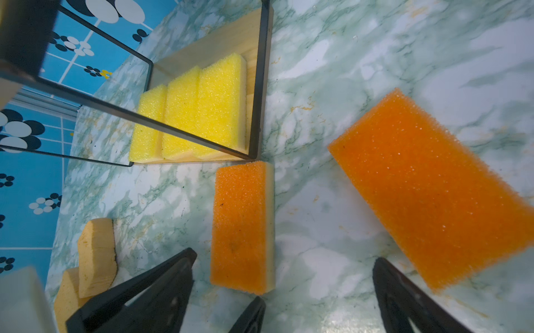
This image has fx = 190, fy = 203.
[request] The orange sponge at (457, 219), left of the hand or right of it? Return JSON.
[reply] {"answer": "right"}
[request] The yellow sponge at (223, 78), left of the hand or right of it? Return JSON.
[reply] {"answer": "left"}
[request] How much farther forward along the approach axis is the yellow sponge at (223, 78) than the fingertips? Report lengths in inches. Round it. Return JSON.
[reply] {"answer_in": 7}
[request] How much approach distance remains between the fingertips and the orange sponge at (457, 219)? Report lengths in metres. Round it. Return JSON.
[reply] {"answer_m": 0.02}
